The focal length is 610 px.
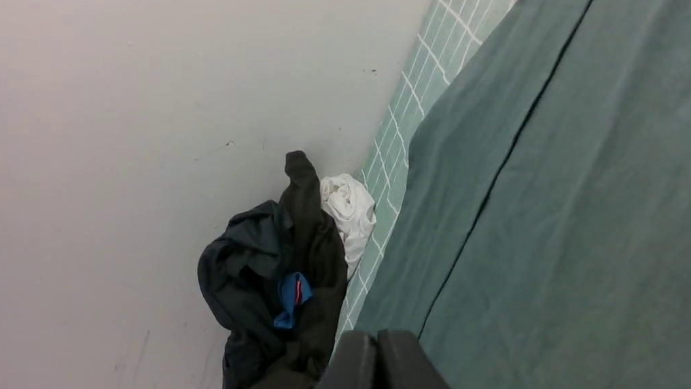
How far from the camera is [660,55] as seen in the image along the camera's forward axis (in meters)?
0.317

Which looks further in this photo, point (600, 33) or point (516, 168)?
point (516, 168)

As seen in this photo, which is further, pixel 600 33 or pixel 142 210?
pixel 142 210

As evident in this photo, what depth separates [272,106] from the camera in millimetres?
785

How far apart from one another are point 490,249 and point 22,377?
826mm

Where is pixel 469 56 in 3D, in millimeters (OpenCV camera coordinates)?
(112, -124, 559)

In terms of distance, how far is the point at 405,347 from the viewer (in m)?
0.105

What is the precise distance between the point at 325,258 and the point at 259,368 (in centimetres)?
19.0

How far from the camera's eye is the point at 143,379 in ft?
3.250

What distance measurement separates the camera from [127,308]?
0.913m

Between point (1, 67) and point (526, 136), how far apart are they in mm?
599

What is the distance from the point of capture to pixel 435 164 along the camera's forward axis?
0.548 metres

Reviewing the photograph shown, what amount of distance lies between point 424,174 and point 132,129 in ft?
1.301

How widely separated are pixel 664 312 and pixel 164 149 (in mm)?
652

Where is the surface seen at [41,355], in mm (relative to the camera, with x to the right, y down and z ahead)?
(-456, 242, 932)

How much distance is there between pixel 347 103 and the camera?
2.616 feet

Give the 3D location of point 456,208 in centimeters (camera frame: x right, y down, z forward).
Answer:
(8.9, 1.1, 49.2)

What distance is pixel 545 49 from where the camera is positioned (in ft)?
1.414

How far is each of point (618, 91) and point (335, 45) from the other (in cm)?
46.2

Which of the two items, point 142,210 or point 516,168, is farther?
point 142,210

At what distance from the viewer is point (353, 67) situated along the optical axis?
77.4 centimetres

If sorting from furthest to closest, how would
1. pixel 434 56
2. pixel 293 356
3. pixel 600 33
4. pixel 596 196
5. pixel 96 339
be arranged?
pixel 96 339 → pixel 293 356 → pixel 434 56 → pixel 600 33 → pixel 596 196

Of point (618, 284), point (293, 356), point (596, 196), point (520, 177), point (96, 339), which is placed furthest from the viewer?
point (96, 339)
